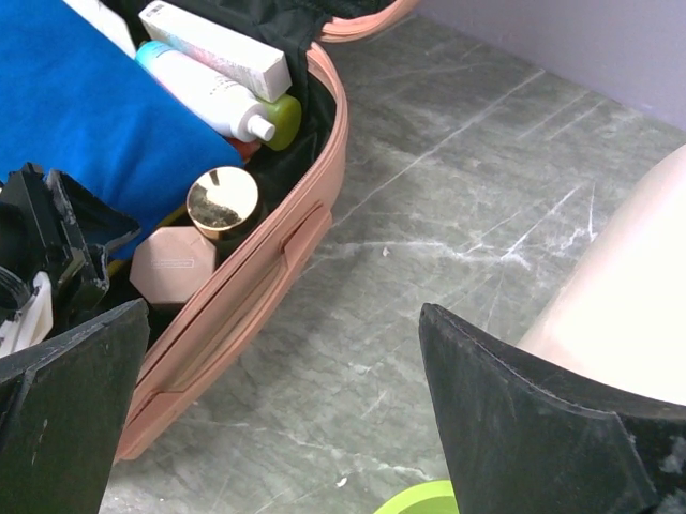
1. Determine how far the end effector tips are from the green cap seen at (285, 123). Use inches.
11.4 in
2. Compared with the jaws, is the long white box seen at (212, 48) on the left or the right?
Left
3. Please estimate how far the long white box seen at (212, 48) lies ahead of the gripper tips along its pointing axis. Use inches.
11.9 in
